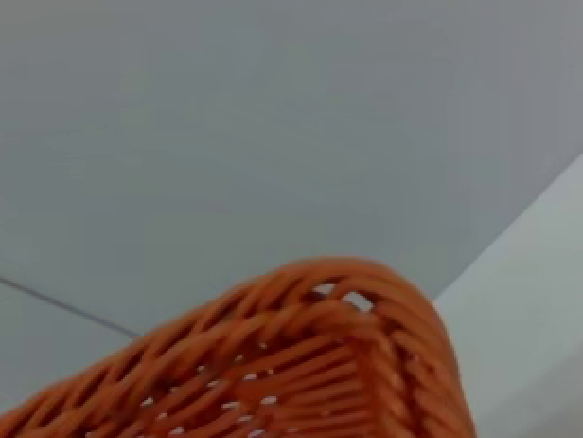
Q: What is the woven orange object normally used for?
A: It is a basket, normally used for holding or carrying things.
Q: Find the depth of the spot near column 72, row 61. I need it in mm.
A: Roughly 375 millimeters
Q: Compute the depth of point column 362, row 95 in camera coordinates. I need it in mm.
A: Roughly 377 millimeters
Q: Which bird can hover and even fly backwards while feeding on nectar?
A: The hummingbird can hover and fly backwards.
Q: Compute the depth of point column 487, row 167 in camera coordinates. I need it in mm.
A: Roughly 395 millimeters
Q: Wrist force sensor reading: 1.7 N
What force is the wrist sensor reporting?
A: 1.7 N
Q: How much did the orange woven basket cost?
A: The photo can't show what the basket cost, so I can't tell.
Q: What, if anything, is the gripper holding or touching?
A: Can't tell; no gripper in view
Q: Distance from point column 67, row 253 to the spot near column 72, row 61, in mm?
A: Roughly 89 millimeters
